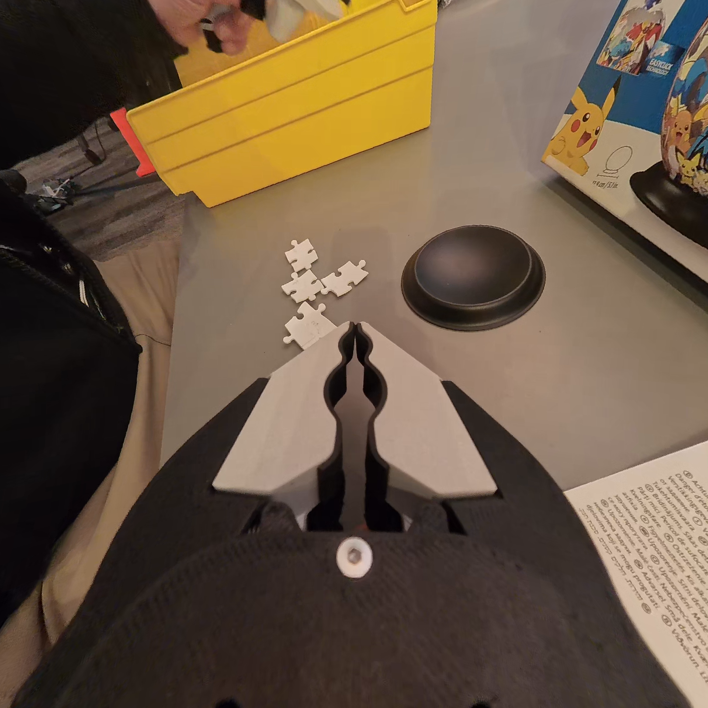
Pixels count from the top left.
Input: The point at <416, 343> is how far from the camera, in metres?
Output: I'd say 0.190 m.
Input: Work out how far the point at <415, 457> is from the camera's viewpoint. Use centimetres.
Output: It's about 7.1 cm away.
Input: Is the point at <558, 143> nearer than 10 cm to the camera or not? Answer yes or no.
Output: No
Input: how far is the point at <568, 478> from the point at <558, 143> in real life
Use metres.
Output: Roughly 0.220 m in a straight line.
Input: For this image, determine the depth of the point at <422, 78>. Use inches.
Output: That's 10.7 in.
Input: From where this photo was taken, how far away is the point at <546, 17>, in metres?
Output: About 0.373 m from the camera.
